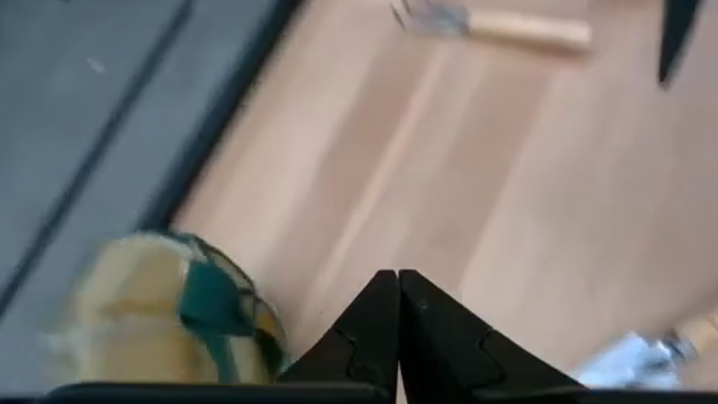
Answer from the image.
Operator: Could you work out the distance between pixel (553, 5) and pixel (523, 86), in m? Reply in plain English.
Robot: The Euclidean distance from pixel (553, 5) to pixel (523, 86) measures 0.08 m.
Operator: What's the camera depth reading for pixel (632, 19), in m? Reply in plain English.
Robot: From where the picture was taken, pixel (632, 19) is about 0.35 m away.
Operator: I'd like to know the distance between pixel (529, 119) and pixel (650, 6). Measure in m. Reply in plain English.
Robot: Measured in 3D, the distance from pixel (529, 119) to pixel (650, 6) is 0.13 m.
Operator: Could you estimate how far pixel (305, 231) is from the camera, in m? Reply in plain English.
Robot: The depth at pixel (305, 231) is 0.37 m.
